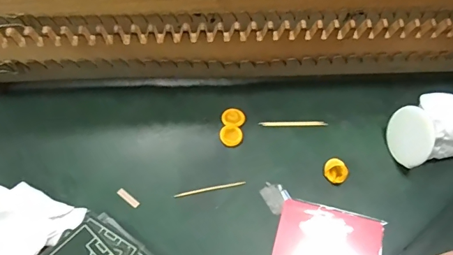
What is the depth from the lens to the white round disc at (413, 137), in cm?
35.3
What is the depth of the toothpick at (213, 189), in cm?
34.6
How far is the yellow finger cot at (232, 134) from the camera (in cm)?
36.8
